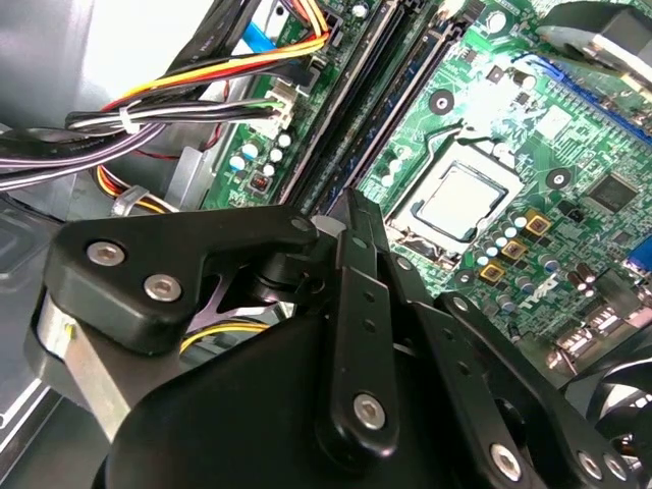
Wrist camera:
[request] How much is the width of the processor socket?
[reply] 48 millimeters
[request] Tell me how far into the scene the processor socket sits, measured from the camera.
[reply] 209 millimeters
